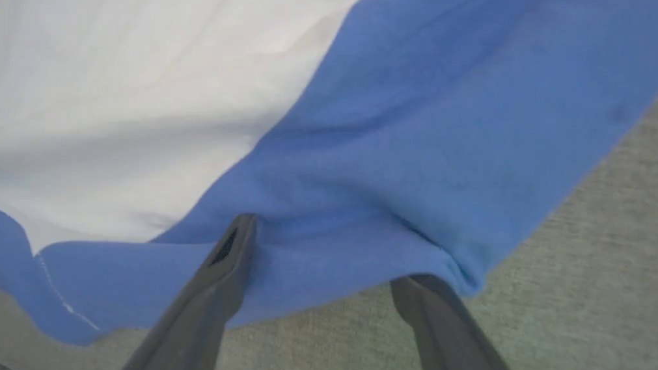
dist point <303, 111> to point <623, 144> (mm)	88
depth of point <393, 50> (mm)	99
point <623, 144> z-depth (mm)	88
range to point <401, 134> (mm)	94
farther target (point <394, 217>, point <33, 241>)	point <33, 241>
